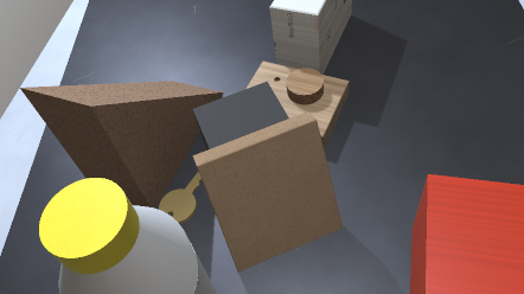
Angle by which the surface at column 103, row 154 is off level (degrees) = 90
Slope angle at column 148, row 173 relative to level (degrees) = 90
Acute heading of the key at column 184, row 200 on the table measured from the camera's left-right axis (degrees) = 75
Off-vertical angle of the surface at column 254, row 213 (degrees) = 26
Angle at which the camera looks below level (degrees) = 53
